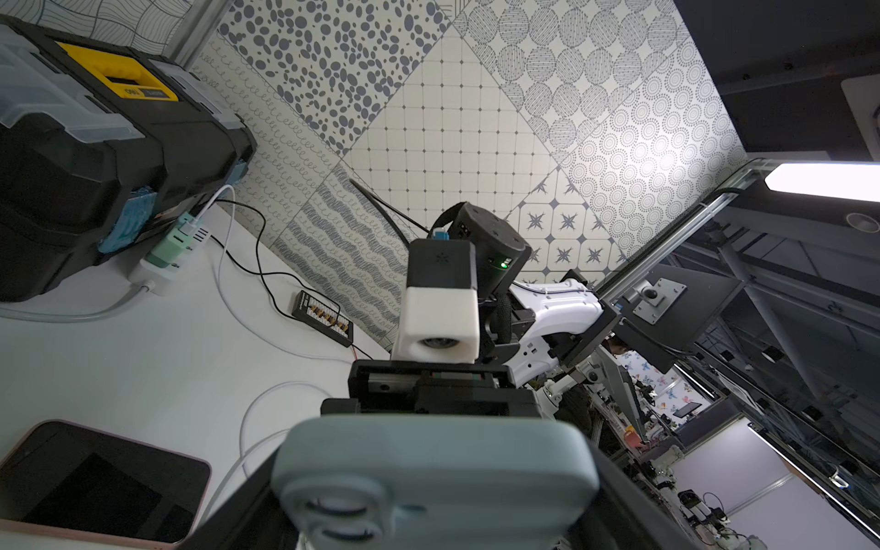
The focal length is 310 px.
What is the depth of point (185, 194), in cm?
44.1
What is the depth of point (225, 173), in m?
0.53
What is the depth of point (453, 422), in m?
0.08
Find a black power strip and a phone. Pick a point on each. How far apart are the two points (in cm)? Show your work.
Black power strip: pixel (313, 312), depth ≈ 64.9 cm
Phone: pixel (93, 486), depth ≈ 26.4 cm
Difference in the image plane ≈ 9.6 cm
Depth difference = 64.9 - 26.4 = 38.5 cm
Total distance = √(difference in the image plane² + depth difference²) = √(9.6² + 38.5²) = 39.7 cm
